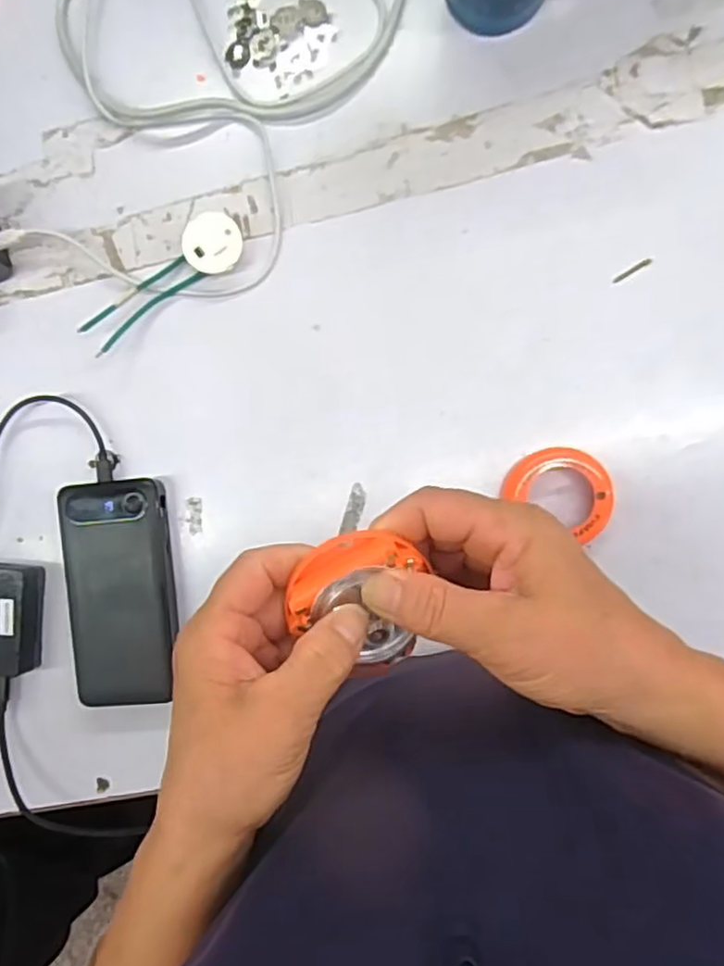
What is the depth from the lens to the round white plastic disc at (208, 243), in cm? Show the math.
Opposite edges: (212, 210), (212, 275)
Physical size across the view ≈ 4.4 cm
Apparent size = 275 - 210 = 65 px
Focal length ≈ 680 px
Depth = focal length · physical size / apparent size = 680 · 4.4 / 65 = 46.0 cm
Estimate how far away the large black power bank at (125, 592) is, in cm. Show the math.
Opposite edges: (109, 481), (133, 706)
Physical size across the view ≈ 15.9 cm
Apparent size = √((133 - 109)² + (706 - 481)²) = 226 px
Depth = focal length · physical size / apparent size = 680 · 15.9 / 226 = 47.8 cm
